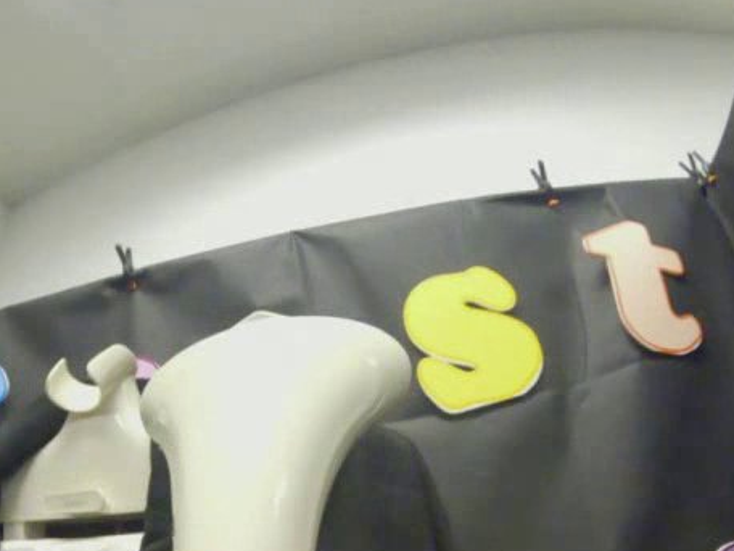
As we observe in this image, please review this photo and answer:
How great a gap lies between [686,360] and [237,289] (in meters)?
0.77

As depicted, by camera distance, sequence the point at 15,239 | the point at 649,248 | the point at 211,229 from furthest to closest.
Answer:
the point at 15,239
the point at 211,229
the point at 649,248

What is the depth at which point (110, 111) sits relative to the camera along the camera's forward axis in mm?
2021

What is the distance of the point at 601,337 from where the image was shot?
74.4 cm

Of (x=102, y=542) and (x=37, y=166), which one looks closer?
(x=102, y=542)

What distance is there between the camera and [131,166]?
1998 mm

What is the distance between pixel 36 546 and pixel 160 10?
7.054 feet

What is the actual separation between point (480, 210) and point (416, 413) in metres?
0.46

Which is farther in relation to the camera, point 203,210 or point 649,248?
point 203,210

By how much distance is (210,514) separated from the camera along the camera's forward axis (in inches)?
4.28

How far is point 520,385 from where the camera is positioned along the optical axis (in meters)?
0.71

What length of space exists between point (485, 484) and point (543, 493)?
8.5cm

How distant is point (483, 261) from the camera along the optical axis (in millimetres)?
862

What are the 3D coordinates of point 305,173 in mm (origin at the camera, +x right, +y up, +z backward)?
(-180, 375, -1618)

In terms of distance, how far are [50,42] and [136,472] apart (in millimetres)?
2184

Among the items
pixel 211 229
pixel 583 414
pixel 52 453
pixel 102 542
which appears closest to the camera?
pixel 102 542

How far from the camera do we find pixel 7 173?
2.07m

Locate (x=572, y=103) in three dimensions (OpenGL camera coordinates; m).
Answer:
(0.667, 0.646, -1.454)

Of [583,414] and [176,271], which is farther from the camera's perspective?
[176,271]

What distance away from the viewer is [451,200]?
0.97 meters

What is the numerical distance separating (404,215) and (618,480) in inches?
24.46

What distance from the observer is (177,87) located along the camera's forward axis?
202.3 centimetres

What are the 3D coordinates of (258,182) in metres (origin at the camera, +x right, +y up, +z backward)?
(-0.336, 0.355, -1.658)
